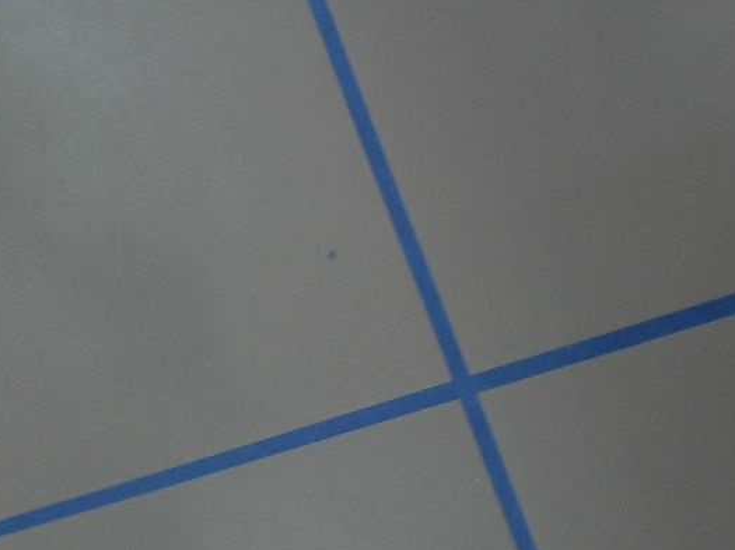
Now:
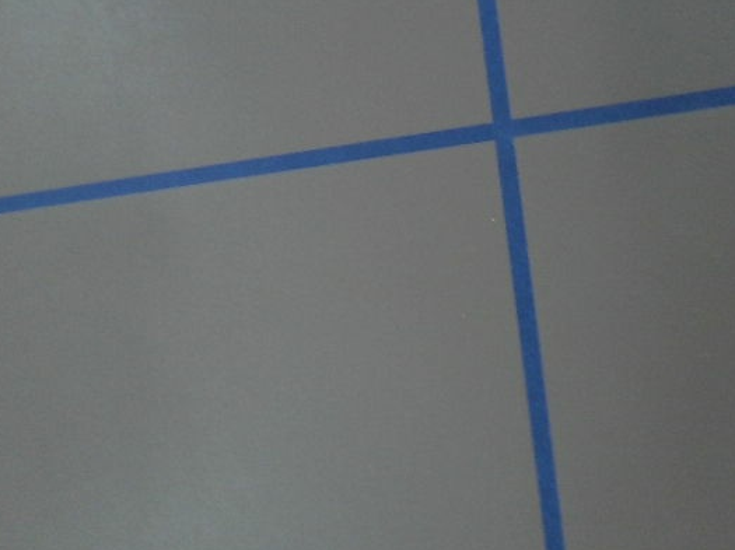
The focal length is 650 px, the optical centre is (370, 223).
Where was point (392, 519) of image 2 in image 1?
out of view
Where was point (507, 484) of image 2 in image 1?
out of view
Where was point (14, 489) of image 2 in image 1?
out of view
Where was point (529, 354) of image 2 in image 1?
out of view
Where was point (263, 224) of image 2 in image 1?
out of view
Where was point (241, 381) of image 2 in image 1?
out of view
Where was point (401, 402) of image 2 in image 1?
out of view
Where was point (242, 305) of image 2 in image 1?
out of view
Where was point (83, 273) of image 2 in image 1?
out of view
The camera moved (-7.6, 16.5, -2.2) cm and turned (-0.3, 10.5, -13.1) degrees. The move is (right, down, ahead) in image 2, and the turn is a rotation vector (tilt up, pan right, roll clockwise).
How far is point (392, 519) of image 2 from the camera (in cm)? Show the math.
In image 1: out of view, so can't triangulate
Estimated depth ~ 36.0 cm
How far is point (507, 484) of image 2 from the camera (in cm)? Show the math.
In image 1: out of view, so can't triangulate
Estimated depth ~ 35.8 cm
